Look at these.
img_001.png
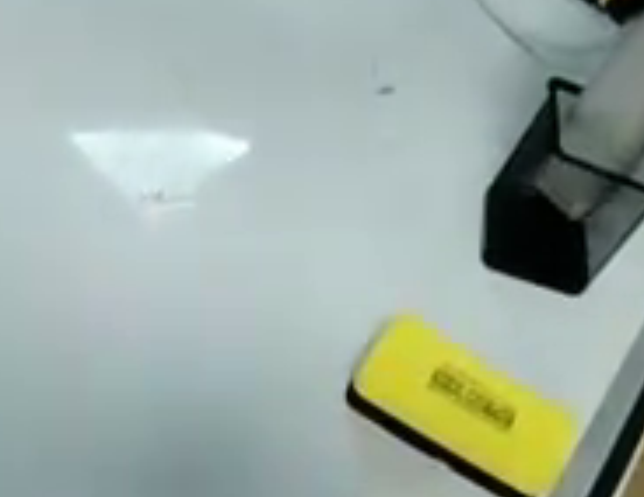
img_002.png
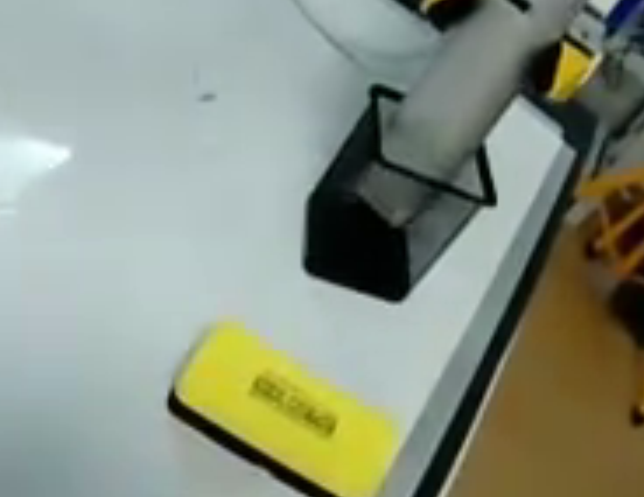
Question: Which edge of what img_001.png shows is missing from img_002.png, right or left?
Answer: Left.

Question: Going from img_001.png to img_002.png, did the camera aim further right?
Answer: Yes.

